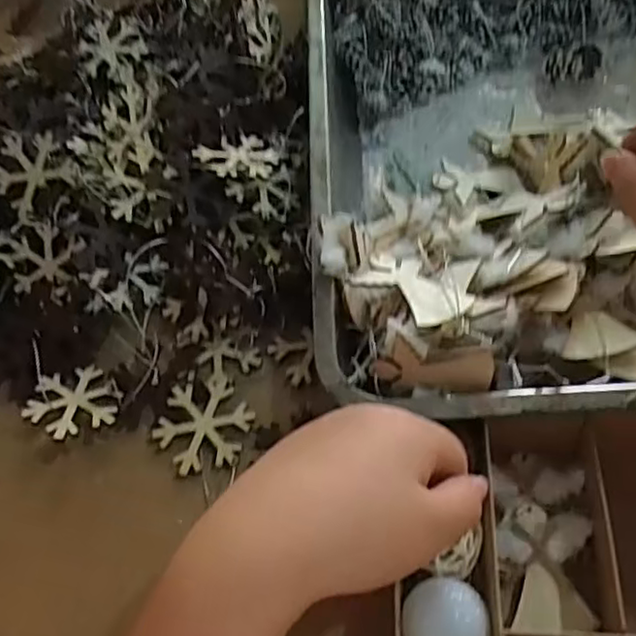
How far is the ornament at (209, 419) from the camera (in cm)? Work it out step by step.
Edges: (177, 472), (254, 412)
True size ≈ 5.6 cm
Apparent size = √((254 − 177)² + (472 − 412)²) = 98 px
Focal length ≈ 650 px
Distance from the camera = focal length × true size ÷ apparent size = 650 × 5.6 ÷ 98 = 37.1 cm
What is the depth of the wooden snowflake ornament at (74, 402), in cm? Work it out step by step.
Edges: (22, 417), (117, 388)
True size ≈ 5.8 cm
Apparent size = √((117 − 22)² + (417 − 388)²) = 99 px
Distance from the camera = focal length × true size ÷ apparent size = 650 × 5.8 ÷ 99 = 38.1 cm
